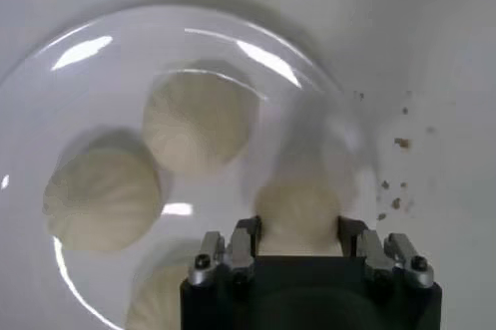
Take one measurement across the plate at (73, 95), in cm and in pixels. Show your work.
True size ≈ 19.9 cm
Edge pixels: (83, 25), (185, 261)
Apparent size = sqrt((185 - 83)^2 + (261 - 25)^2) = 257 px
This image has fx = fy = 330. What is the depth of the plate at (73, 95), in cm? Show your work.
Depth = focal length * true size / apparent size = 330 * 19.9 / 257 = 25.6 cm
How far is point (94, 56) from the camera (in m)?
0.248
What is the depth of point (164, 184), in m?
0.273
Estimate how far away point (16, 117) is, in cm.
24.1
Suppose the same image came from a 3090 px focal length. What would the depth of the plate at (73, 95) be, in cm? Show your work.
Depth = focal length * true size / apparent size = 3090 * 19.9 / 257 = 239.3 cm
